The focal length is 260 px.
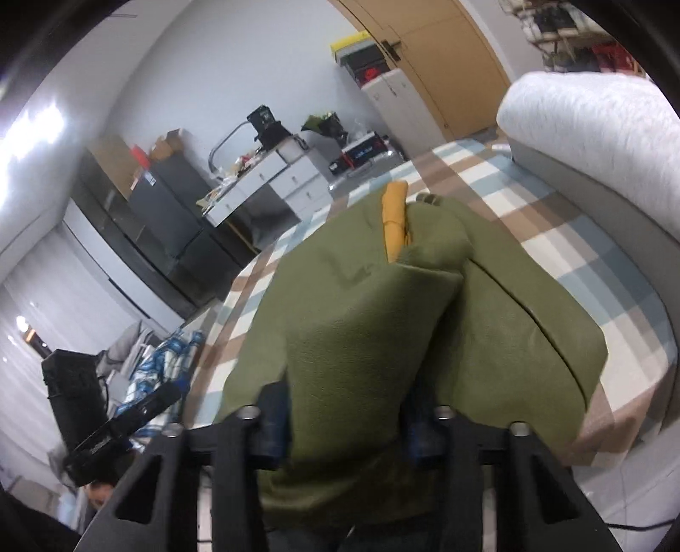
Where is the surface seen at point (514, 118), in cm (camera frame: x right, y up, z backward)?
(18.4, 19.6, -19.8)

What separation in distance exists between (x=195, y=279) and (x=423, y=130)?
2101mm

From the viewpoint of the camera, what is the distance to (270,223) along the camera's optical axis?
2033 mm

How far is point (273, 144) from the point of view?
4.820 feet

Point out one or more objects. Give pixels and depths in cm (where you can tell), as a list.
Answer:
- white rolled duvet (595, 127)
- green garment (361, 339): 8.9 cm
- orange lining strip (395, 225)

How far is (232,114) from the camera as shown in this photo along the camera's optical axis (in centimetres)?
154.1

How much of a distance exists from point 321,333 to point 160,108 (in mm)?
2631

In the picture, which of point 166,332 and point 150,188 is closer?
point 150,188

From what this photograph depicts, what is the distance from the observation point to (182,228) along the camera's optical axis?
1.71 meters

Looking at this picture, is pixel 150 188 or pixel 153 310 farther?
pixel 153 310

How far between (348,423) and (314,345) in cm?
2.9

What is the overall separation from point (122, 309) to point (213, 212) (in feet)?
5.02

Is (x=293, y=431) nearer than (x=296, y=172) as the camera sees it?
Yes

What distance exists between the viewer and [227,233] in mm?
1907

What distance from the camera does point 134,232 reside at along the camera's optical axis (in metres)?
1.71

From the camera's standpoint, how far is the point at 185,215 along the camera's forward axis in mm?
1648

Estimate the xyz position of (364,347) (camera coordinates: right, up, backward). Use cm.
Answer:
(0.5, -1.8, -8.9)

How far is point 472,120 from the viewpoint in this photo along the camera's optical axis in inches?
59.27
